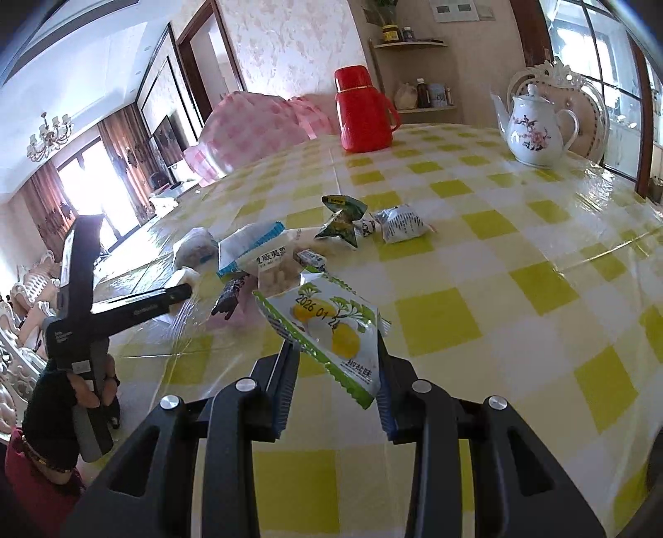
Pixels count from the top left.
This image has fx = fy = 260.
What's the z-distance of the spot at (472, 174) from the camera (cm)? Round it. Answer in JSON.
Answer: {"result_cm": 37}
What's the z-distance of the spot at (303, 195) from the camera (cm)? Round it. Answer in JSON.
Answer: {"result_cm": 45}
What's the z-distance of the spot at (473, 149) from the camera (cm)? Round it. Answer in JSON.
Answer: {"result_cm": 47}
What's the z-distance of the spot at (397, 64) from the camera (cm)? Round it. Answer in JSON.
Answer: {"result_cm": 92}
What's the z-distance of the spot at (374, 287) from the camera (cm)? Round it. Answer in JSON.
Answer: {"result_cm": 23}
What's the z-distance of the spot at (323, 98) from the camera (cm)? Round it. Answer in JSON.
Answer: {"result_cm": 116}
